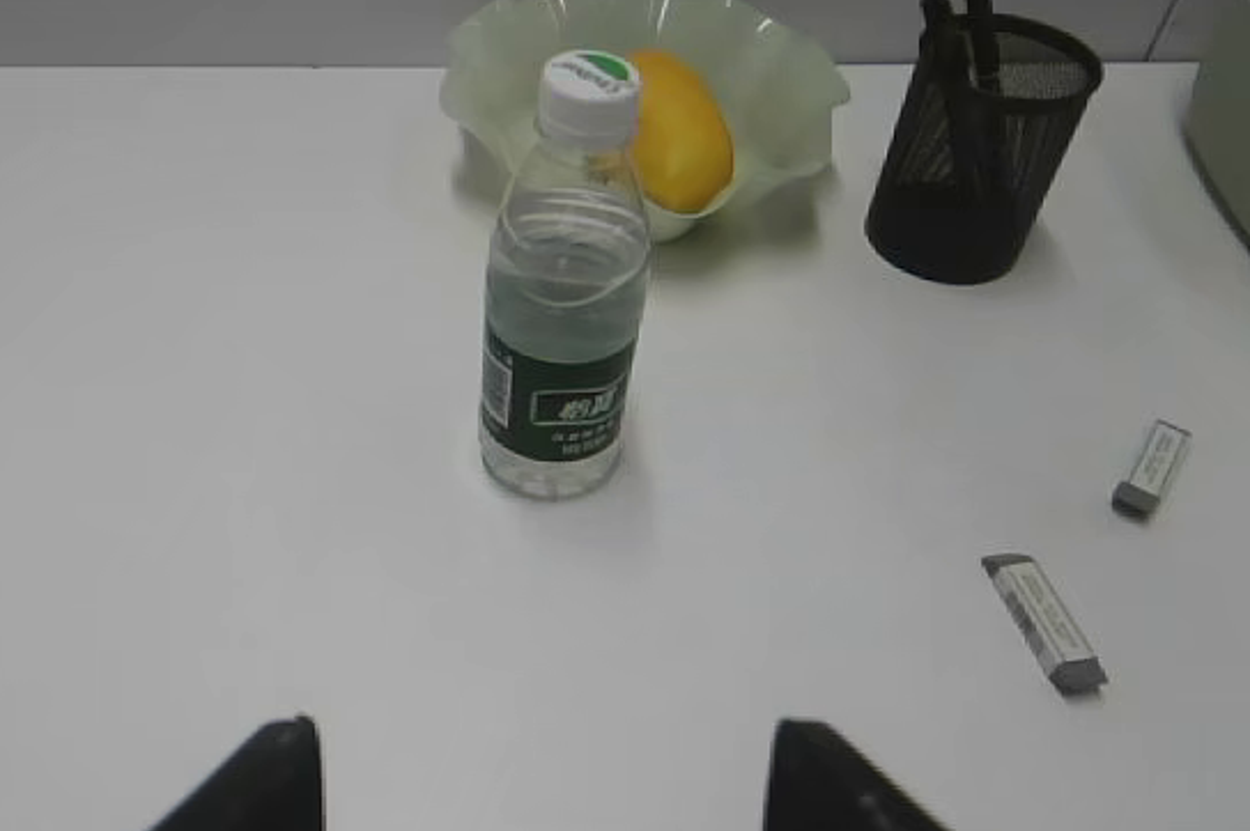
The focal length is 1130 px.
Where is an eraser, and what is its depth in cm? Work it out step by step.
Position in the image: (1058, 643)
Endpoints: (1004, 554), (1087, 692)
Span in the image = √((1087 − 1004)² + (692 − 554)²) = 161 px
Real span ≈ 6.0 cm
Distance = focal length × real span / span in the image = 1130 × 6.0 / 161 = 42.1 cm
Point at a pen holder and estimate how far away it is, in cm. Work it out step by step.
Position in the image: (970, 161)
Endpoints: (900, 118), (1051, 178)
Span in the image = √((1051 − 900)² + (178 − 118)²) = 162 px
Real span ≈ 7.4 cm
Distance = focal length × real span / span in the image = 1130 × 7.4 / 162 = 51.6 cm
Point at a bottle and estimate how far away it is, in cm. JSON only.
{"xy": [568, 246], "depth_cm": 37.8}
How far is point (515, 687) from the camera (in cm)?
40.1
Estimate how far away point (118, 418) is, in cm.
47.7
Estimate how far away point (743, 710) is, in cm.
40.0
